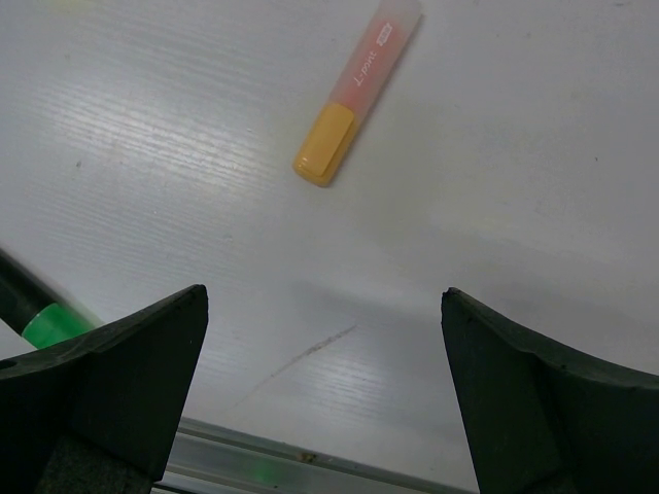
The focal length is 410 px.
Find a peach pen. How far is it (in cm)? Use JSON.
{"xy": [367, 71], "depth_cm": 22.7}
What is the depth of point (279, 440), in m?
0.257
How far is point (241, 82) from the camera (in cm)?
23.6
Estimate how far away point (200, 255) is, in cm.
24.5
